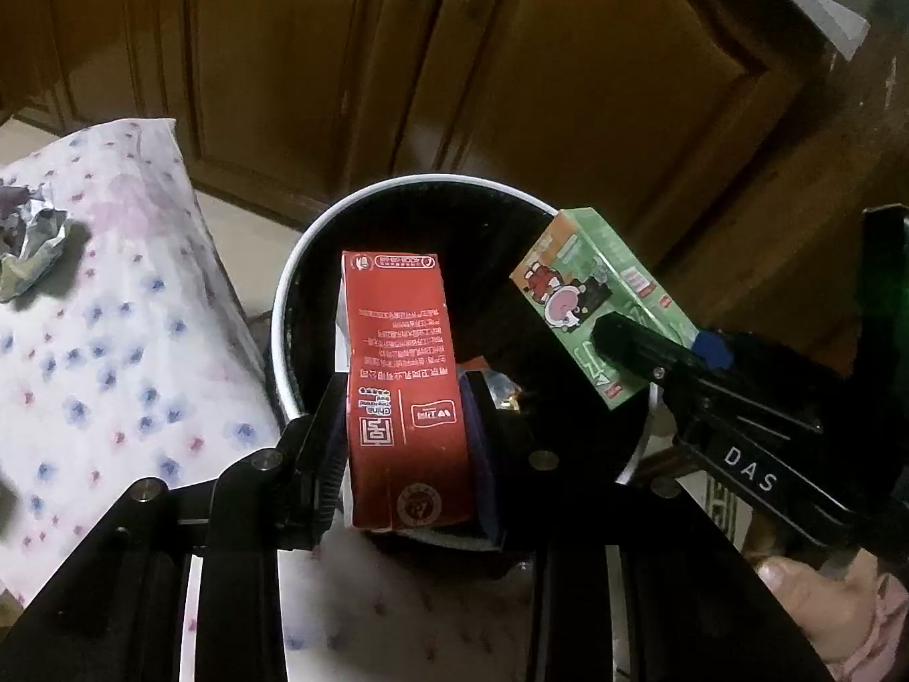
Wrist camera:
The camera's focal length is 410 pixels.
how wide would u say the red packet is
The physical width of the red packet comes out to 1.2 inches.
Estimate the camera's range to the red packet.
From where the picture was taken, the red packet is about 3.8 inches away.
